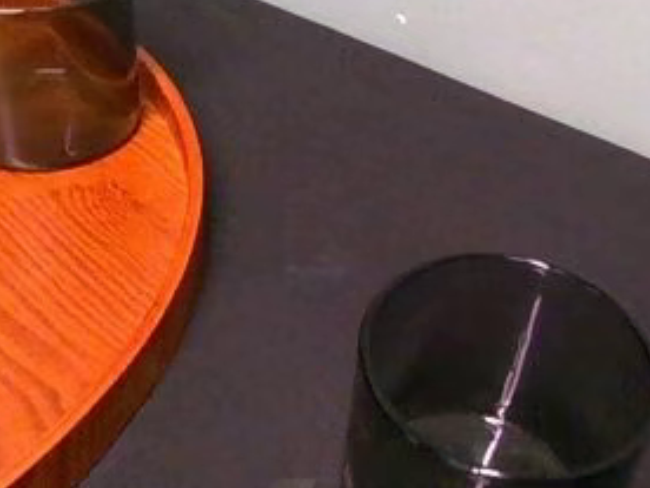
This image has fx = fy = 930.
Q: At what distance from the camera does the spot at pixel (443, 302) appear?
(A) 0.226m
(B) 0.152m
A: (A)
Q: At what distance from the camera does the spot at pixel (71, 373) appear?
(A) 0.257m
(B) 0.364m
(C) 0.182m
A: (A)
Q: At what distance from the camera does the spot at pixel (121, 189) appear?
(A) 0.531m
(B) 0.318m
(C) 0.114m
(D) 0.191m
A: (B)
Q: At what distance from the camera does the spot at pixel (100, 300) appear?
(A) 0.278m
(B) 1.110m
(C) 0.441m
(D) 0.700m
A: (A)
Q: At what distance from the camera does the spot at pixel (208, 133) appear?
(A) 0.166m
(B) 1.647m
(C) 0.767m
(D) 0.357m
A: (D)
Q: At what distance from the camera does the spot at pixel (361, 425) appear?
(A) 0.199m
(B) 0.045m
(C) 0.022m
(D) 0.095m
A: (A)
